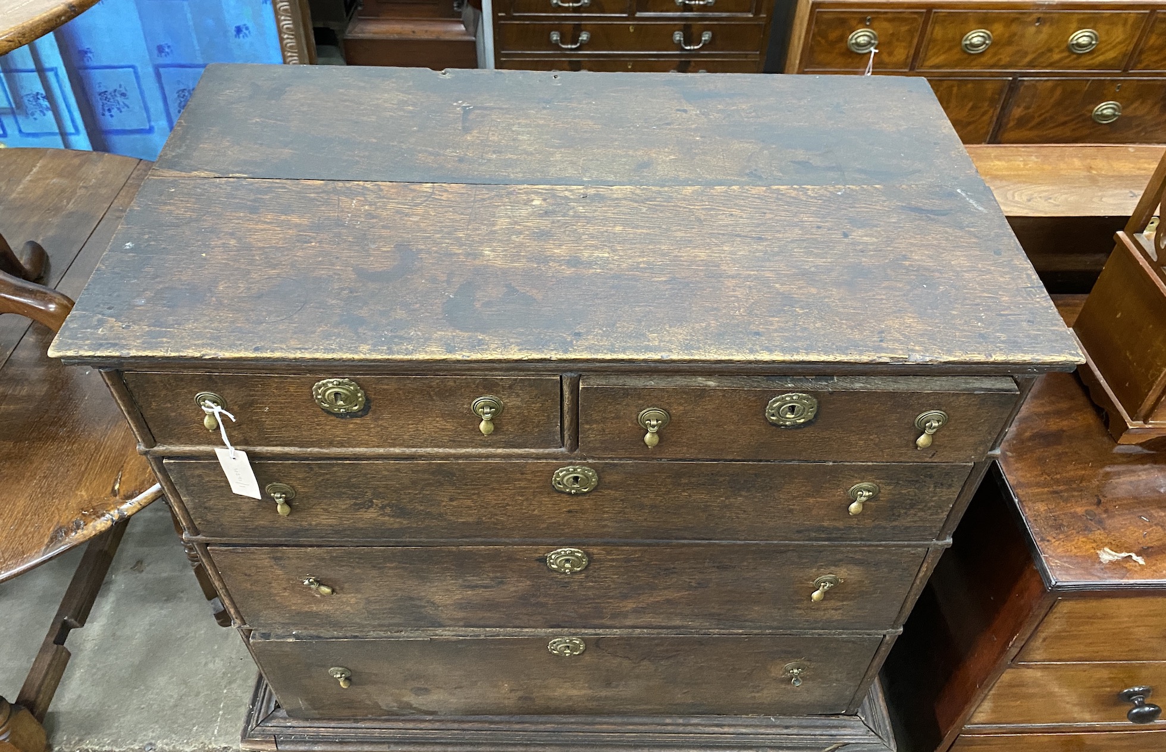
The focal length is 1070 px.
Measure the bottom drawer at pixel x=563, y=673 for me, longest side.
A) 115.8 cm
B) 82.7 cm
B) 82.7 cm

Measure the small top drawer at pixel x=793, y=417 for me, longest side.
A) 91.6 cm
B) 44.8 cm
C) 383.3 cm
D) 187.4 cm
B) 44.8 cm

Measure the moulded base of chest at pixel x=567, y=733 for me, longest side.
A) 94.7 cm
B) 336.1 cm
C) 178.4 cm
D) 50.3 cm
A) 94.7 cm

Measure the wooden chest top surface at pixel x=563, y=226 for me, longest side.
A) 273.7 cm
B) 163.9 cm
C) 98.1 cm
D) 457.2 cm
C) 98.1 cm

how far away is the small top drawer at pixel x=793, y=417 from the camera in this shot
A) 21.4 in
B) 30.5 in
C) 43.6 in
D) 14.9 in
C) 43.6 in

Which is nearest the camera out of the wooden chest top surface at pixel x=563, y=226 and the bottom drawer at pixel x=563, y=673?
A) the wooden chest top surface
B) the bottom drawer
A) the wooden chest top surface

